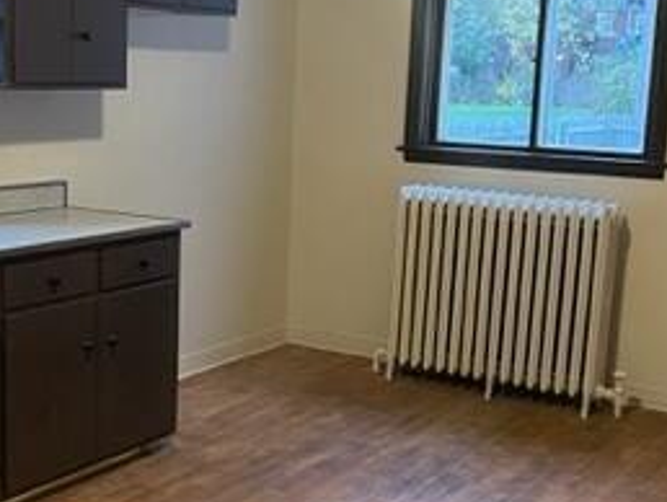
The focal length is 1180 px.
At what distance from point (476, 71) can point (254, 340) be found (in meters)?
1.68

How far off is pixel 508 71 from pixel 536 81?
16 centimetres

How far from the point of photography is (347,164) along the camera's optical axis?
5845mm

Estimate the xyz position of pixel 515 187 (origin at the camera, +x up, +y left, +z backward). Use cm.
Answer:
(28, -82, -542)

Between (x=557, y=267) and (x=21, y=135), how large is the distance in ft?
7.55

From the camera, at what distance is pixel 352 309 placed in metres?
5.93

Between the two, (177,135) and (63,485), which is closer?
(63,485)

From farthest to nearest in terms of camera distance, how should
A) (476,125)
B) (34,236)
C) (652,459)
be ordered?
(476,125), (652,459), (34,236)

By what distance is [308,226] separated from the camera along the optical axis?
600 cm

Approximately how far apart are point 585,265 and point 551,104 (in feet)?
2.56

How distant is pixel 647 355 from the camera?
5.22 m

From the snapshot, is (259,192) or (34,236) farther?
(259,192)

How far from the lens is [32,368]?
11.9 feet

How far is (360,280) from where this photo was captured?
5.88 metres

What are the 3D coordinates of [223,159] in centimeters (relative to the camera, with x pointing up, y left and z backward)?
(42, 51, -544)

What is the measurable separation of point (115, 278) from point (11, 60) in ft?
2.60

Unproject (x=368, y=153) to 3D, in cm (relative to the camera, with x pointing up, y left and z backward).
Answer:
(47, -16, -579)

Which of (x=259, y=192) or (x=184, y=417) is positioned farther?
(x=259, y=192)

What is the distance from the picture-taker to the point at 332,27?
5.80 meters

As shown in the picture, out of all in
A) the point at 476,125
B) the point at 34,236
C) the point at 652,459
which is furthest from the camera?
the point at 476,125

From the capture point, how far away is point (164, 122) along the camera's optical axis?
16.5 ft

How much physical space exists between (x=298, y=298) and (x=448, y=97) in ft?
4.23

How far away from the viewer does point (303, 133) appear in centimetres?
593
